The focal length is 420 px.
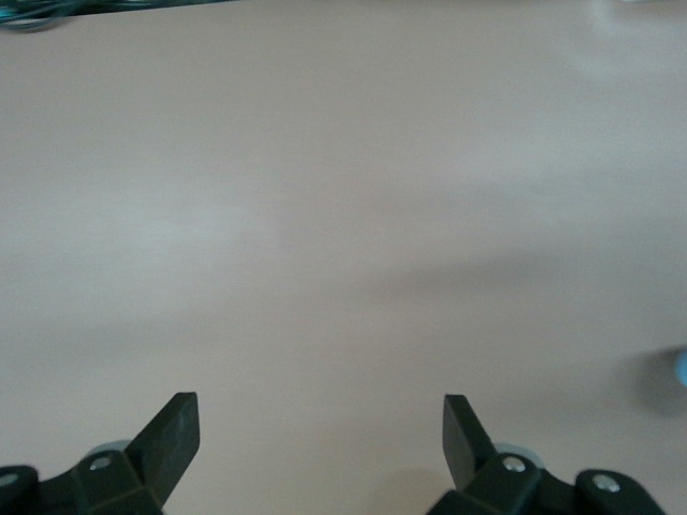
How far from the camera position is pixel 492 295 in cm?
46.5

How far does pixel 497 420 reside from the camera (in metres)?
0.481

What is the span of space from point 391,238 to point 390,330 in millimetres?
103

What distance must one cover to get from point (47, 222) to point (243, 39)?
283 millimetres

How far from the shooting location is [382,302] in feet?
1.513

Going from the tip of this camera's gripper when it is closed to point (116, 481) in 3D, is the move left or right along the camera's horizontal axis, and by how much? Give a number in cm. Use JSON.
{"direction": "left", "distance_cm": 4.6}

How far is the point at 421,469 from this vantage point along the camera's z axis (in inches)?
19.04

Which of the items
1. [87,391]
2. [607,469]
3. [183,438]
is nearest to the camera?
[183,438]

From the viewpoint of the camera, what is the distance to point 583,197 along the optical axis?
1.502 ft

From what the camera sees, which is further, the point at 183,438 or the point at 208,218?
the point at 208,218

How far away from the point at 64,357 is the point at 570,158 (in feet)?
1.959

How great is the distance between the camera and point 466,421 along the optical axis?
12.9 cm

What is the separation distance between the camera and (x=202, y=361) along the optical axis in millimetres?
460

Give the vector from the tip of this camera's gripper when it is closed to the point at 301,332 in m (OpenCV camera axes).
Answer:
(-0.040, 0.015, 0.297)

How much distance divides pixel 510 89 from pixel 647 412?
0.407 m

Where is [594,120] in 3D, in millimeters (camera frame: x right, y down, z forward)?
(269, -154, 449)

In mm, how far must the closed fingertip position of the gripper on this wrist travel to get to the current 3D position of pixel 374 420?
335

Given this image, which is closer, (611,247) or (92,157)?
(92,157)

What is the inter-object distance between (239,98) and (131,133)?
119 millimetres

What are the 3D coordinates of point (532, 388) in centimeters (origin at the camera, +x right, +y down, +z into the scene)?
(21.5, 14.7, 47.9)

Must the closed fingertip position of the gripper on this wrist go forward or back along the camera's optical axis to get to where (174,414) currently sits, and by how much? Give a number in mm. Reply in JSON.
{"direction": "back", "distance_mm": 31}

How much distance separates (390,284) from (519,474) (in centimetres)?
36.0

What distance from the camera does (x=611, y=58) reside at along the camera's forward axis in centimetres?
44.3

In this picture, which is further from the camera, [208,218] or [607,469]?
[607,469]

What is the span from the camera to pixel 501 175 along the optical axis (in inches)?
17.78

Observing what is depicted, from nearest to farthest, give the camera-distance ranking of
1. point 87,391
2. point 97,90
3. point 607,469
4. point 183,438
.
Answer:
1. point 183,438
2. point 97,90
3. point 87,391
4. point 607,469

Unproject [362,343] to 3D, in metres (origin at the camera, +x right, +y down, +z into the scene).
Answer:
(0.017, 0.091, 0.465)
